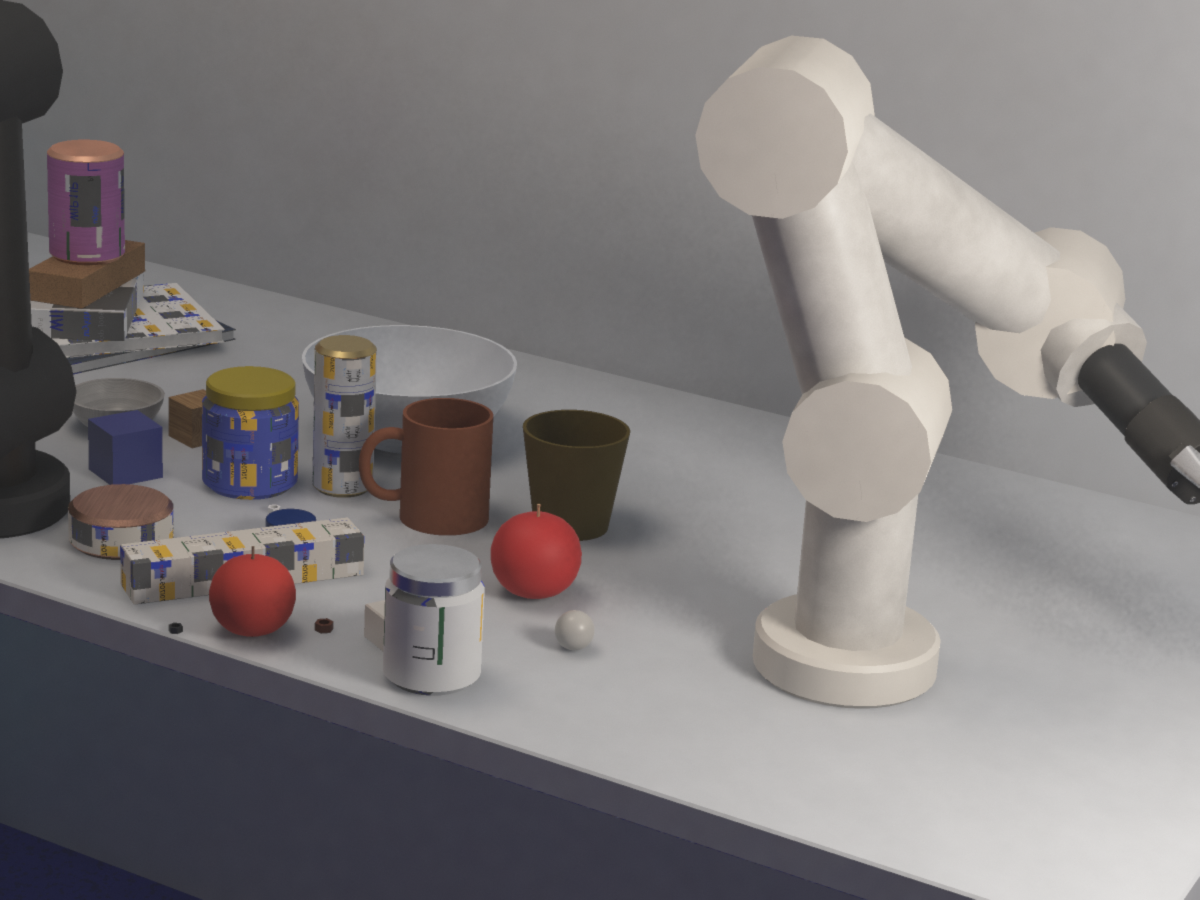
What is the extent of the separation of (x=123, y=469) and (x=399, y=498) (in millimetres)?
247

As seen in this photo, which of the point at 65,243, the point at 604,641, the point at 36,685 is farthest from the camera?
the point at 36,685

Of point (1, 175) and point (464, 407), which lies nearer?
point (1, 175)

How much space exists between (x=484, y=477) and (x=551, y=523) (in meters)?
0.149

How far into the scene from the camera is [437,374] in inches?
93.92

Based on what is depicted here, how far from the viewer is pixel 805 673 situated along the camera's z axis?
1855 millimetres

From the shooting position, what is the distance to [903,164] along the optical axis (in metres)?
1.810

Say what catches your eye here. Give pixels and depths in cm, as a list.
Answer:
- nut (324, 625): 192.2 cm
- can (118, 518): 202.0 cm

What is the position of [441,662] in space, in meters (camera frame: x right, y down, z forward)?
(-0.115, 0.155, 1.823)

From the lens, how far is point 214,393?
7.012 ft

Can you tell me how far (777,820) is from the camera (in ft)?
5.561

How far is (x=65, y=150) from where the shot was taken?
8.033 ft

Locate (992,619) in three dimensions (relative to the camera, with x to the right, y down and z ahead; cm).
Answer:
(31.7, 13.7, 202.1)

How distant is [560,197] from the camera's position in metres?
2.492

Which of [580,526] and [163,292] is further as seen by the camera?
[163,292]

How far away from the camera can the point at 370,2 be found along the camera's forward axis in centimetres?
253.6

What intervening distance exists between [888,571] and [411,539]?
44.8 cm

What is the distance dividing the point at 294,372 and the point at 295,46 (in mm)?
365
